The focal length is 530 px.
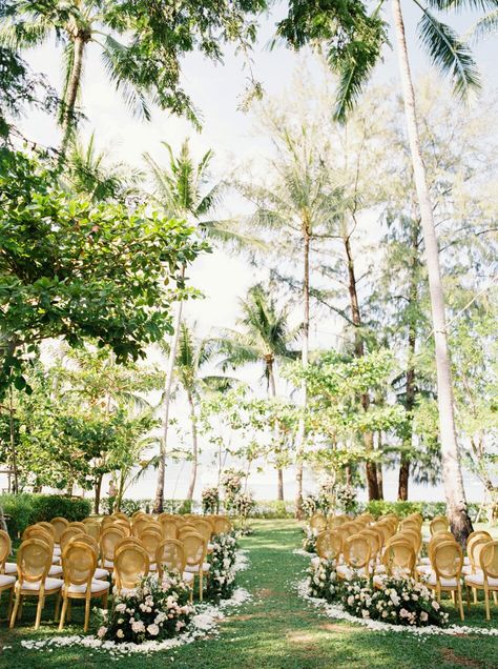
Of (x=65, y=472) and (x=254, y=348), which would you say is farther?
(x=254, y=348)

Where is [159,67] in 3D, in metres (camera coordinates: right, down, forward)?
(-1.16, -3.43, 6.77)

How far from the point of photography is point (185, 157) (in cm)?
2103

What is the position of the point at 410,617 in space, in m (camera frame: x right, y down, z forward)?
(1.92, 3.37, 6.25)

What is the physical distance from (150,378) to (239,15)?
16717mm

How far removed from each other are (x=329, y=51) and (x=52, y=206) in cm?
387

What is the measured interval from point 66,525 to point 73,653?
406cm

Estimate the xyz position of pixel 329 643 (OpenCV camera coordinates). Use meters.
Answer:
(0.85, 3.26, 5.55)

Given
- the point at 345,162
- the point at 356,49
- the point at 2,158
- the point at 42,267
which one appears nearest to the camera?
the point at 2,158

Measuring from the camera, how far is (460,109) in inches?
873

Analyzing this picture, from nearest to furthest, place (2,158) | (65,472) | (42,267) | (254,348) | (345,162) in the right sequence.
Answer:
(2,158)
(42,267)
(65,472)
(345,162)
(254,348)

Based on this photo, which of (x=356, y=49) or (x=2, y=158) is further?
(x=356, y=49)

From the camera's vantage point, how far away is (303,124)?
2255cm

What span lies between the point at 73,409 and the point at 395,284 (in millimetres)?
14617

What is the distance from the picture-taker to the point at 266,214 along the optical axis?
21.6m

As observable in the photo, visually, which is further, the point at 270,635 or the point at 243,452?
the point at 243,452

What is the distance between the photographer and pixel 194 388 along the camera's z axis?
28.2 m

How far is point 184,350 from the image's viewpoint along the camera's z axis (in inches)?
1033

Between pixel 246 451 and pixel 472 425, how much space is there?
25.7 ft

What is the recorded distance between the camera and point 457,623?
6512 millimetres

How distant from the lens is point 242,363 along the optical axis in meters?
29.5

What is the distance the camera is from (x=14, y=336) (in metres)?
6.95

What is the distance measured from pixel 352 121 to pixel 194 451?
17.1 m
